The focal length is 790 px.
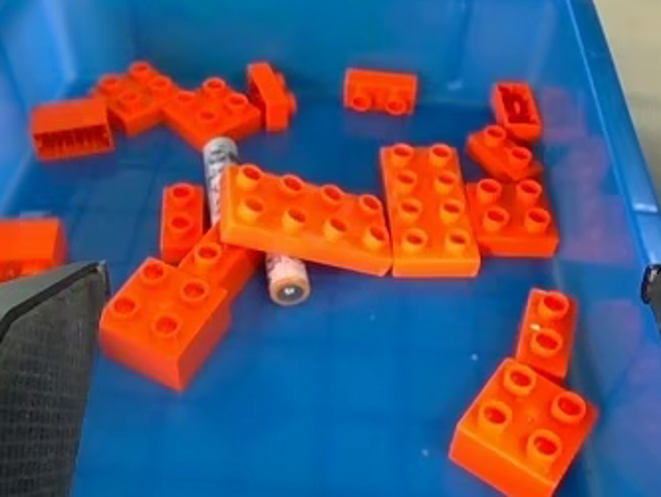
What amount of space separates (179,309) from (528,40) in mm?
185

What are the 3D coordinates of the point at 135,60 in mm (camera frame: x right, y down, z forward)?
(-85, -82, 334)

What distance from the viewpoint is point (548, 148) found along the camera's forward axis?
29.8 cm

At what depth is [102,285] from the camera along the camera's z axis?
0.308 feet

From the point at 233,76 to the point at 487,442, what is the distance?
19.9 cm

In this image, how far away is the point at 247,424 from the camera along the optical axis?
230mm

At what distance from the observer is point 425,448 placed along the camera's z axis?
227 millimetres

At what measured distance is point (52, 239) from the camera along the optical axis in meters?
0.253

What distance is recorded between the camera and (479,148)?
1.002 ft

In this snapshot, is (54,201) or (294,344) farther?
(54,201)

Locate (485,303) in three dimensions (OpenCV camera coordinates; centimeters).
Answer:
(5.2, 1.8, 26.3)

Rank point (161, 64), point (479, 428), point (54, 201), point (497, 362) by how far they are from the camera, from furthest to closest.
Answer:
point (161, 64)
point (54, 201)
point (497, 362)
point (479, 428)

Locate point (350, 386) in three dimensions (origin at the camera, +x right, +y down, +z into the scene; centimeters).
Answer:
(0.6, 4.2, 24.0)

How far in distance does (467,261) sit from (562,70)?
89 millimetres

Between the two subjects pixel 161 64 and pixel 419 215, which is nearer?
pixel 419 215

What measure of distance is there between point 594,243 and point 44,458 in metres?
0.201

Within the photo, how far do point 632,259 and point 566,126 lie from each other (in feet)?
0.270

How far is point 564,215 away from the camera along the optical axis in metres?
0.271

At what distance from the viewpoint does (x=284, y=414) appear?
0.232 m

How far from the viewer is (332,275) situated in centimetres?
26.8

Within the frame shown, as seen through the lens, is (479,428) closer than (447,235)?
Yes

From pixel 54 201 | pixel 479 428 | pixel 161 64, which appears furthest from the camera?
pixel 161 64
